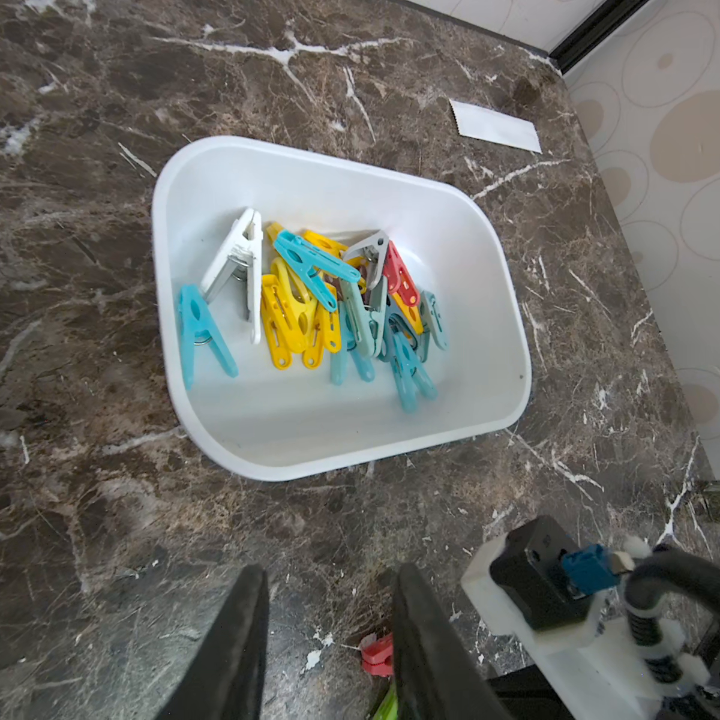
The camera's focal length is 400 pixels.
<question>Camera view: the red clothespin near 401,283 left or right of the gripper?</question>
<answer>Right.</answer>
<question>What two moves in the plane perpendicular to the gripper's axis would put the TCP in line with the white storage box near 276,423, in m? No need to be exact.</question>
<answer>0.03 m left and 0.06 m down.</answer>
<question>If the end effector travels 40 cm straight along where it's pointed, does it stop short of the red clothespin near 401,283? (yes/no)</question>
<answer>No.</answer>
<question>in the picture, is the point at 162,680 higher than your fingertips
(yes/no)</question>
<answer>No.</answer>
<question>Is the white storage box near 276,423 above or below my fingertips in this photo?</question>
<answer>Above.</answer>
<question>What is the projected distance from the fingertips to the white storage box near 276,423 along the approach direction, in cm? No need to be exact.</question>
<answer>About 14 cm.</answer>
